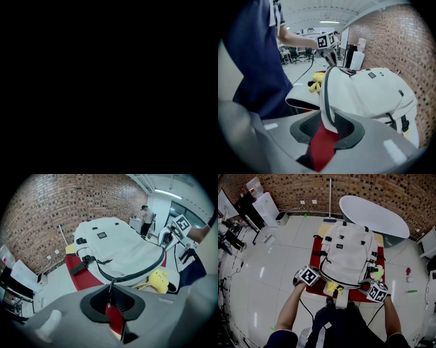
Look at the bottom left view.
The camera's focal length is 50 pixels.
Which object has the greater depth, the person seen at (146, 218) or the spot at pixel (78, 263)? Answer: The person seen at (146, 218).
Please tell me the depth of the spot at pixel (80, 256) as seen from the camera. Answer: Around 20.7 centimeters.
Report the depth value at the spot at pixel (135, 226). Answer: Around 177.9 centimeters.
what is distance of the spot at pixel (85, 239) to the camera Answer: Around 22.7 centimeters.
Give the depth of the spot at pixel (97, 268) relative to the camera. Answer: Around 17.5 centimeters.
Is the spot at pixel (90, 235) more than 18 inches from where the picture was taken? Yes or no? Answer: No.
